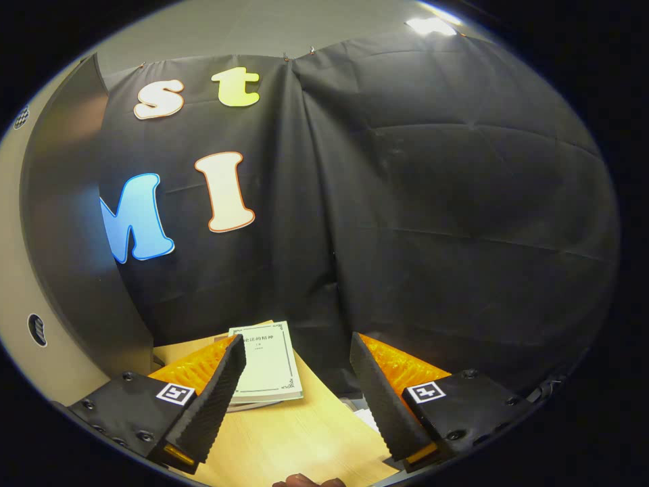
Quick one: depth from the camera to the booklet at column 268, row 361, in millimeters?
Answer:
389 millimeters
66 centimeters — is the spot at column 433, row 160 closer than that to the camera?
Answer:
yes
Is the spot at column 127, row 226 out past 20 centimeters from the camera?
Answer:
yes
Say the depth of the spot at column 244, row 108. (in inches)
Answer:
25.6 inches
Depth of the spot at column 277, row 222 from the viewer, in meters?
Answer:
0.776 meters
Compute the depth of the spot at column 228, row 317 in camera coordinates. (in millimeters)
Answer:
686 millimeters
